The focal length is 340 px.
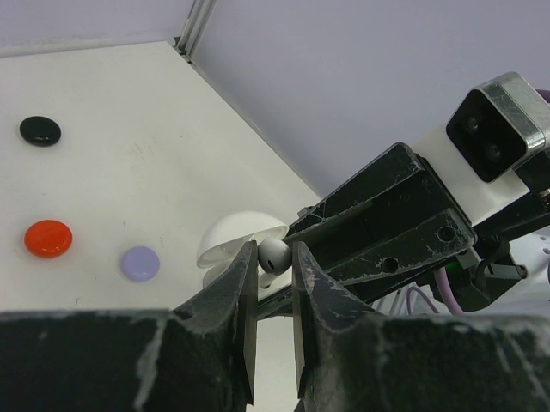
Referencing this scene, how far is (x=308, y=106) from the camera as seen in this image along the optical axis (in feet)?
2.49

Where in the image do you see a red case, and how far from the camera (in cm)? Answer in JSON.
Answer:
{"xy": [48, 238], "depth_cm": 40.4}

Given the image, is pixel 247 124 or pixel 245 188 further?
pixel 247 124

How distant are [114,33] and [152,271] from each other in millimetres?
505

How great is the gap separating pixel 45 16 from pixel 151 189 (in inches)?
12.90

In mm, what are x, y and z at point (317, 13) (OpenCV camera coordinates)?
(74, -381, 659)

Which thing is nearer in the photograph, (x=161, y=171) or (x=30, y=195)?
(x=30, y=195)

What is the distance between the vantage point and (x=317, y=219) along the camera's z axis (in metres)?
0.19

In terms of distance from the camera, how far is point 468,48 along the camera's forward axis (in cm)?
56.3

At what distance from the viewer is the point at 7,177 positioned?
0.43 metres

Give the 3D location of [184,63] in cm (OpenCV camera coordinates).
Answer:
(-22.2, -33.0, 77.3)

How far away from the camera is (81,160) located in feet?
1.65

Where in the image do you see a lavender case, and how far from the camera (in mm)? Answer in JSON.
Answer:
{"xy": [139, 263], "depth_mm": 450}

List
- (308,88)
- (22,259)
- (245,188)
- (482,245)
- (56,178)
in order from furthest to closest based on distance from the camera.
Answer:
(308,88)
(245,188)
(56,178)
(22,259)
(482,245)

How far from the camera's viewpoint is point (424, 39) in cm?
58.9

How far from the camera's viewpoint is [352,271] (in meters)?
0.17

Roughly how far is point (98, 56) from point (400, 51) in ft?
1.88

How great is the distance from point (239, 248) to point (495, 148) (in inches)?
5.34

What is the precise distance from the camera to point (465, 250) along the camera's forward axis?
0.18 metres
